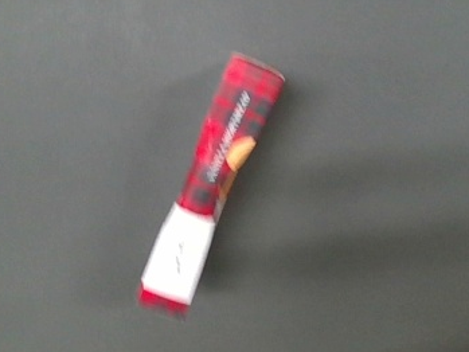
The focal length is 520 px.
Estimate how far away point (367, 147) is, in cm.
48.8
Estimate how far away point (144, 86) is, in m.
0.473
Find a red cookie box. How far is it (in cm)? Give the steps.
Position in the image: (214, 200)
Edges: (161, 306), (259, 63)
Size in pixels = √((259 − 161)² + (306 − 63)²) = 262 px
True size ≈ 20.4 cm
Distance = focal length × true size / size in pixels = 520 × 20.4 / 262 = 40.5 cm
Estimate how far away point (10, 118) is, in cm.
48.0
